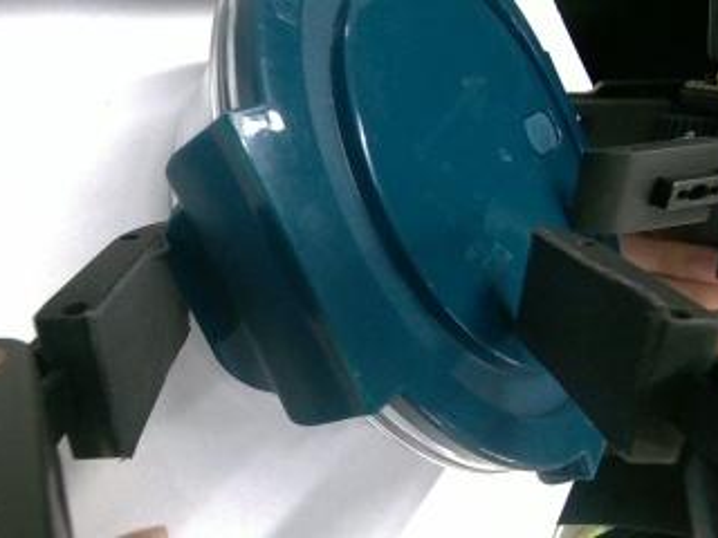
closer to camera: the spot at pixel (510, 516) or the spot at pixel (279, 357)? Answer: the spot at pixel (279, 357)
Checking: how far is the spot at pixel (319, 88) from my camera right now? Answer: 7.6 centimeters
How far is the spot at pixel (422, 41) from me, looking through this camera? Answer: 10.2 centimeters
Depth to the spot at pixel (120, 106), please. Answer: 13.0 centimeters
